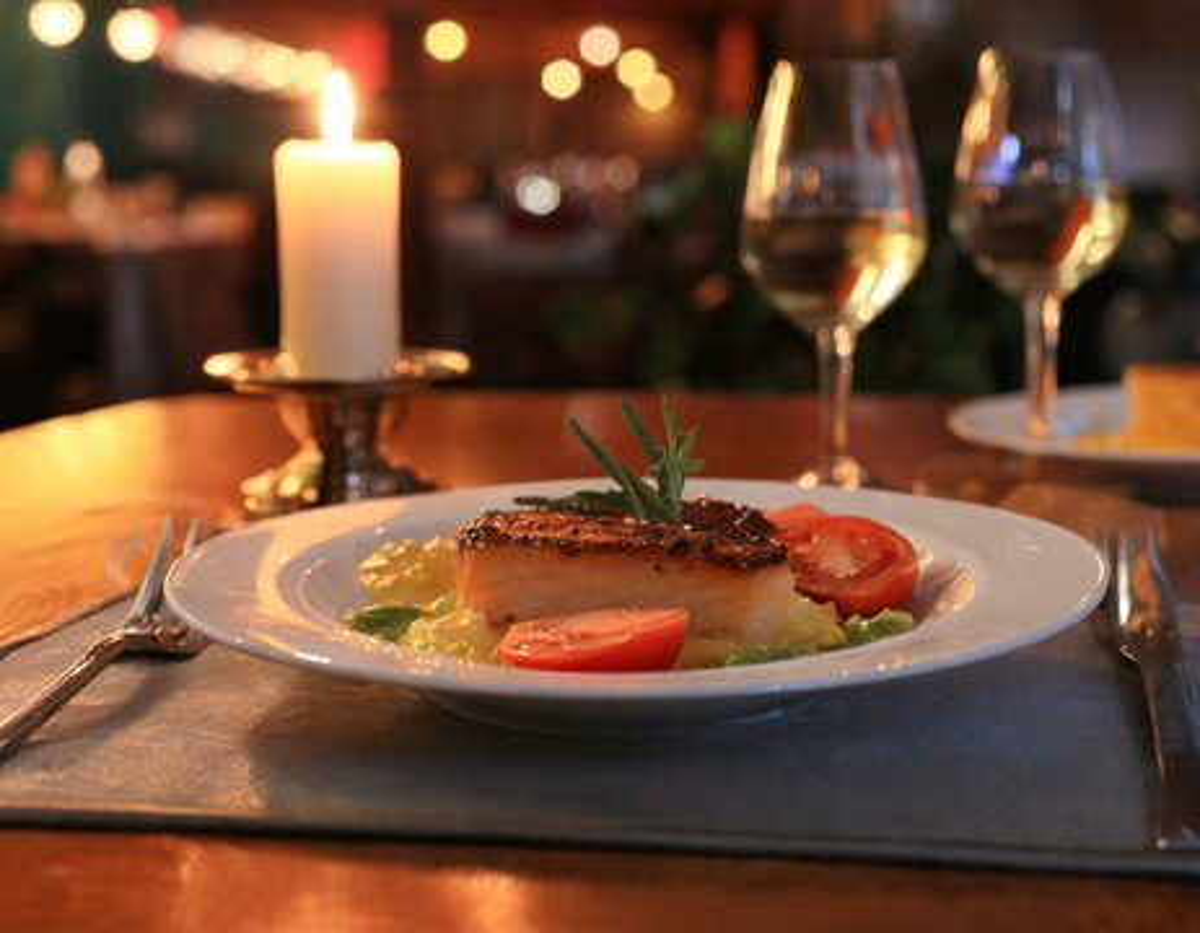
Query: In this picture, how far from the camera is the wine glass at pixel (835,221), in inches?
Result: 51.1
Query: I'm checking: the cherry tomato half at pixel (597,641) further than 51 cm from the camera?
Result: yes
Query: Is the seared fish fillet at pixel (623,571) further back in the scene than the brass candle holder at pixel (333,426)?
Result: no
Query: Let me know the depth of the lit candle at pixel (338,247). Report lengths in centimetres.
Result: 128.5
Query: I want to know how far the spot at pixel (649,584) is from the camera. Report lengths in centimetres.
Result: 86.3
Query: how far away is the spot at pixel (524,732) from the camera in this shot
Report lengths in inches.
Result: 33.8
